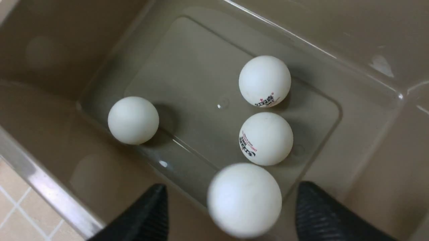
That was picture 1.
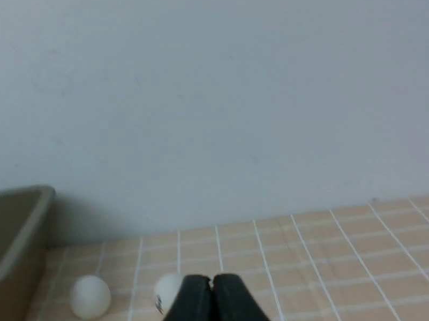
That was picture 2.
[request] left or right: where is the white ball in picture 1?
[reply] Left.
